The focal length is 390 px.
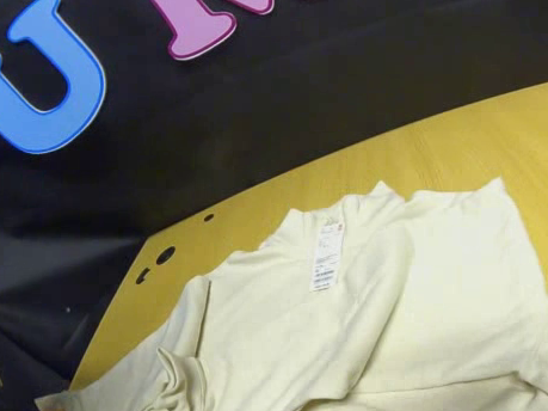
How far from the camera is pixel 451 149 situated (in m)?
0.551

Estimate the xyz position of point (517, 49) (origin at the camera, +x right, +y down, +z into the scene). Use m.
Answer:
(0.417, -0.346, 0.542)

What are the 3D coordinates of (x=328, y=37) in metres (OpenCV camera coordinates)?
(0.078, -0.316, 0.571)

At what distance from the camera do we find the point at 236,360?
410mm

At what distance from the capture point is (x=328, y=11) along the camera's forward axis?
53.6 cm

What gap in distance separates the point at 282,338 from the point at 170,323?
0.752 ft

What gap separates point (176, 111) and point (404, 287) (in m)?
0.527

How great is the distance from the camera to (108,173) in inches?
30.01

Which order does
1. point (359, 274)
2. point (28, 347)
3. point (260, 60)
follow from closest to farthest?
point (359, 274)
point (260, 60)
point (28, 347)

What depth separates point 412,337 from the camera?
0.994 ft

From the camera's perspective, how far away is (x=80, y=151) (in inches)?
28.08

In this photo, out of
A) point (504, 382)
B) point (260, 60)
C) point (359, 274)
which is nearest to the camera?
point (504, 382)

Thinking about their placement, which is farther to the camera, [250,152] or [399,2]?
[250,152]

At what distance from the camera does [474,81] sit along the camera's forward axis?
1.991ft

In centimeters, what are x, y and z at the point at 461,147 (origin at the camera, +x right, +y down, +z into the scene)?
(28.5, -11.2, 54.1)

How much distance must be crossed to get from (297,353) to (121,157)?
57.5 cm

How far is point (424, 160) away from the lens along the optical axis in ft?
1.856

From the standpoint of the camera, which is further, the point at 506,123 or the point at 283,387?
the point at 506,123

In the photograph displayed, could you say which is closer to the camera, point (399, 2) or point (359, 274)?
point (359, 274)

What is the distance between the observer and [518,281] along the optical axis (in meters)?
0.282

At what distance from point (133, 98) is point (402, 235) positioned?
535mm

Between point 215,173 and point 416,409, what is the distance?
642 millimetres

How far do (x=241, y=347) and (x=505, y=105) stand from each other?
0.624m
